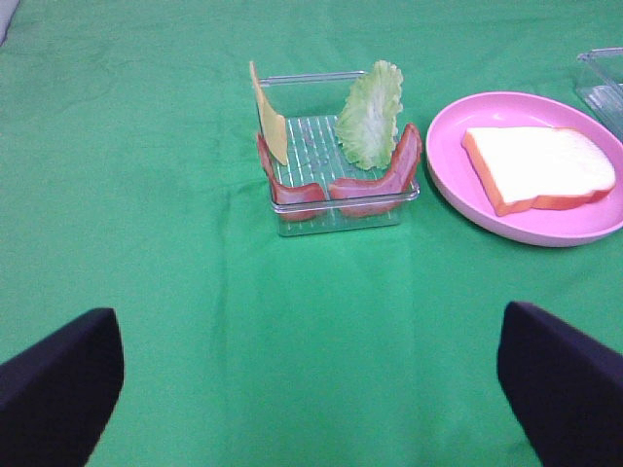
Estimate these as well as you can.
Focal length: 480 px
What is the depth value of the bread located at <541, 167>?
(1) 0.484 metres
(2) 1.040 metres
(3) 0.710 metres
(1) 0.484 metres

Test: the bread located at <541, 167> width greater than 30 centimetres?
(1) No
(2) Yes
(1) No

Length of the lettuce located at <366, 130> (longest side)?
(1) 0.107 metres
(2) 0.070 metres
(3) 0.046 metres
(1) 0.107 metres

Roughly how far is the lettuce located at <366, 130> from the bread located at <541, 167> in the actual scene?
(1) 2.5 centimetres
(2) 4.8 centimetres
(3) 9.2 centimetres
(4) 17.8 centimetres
(4) 17.8 centimetres

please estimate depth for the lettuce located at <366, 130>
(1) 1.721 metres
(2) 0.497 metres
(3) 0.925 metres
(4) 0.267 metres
(2) 0.497 metres

